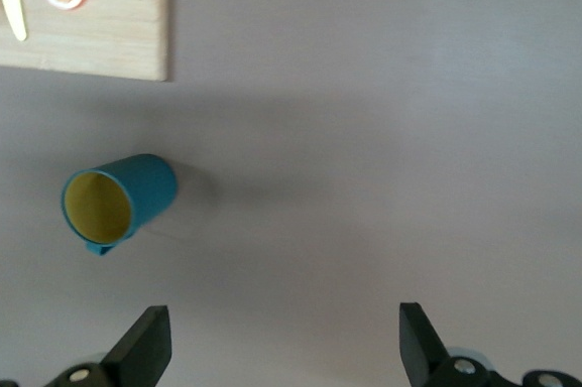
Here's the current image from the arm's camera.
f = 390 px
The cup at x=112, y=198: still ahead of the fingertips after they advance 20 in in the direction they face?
no

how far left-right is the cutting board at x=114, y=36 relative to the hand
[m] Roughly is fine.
left by 0.20 m

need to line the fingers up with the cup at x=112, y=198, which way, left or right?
left

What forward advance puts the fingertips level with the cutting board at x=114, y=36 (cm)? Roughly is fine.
29 cm

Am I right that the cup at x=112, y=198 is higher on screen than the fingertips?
yes

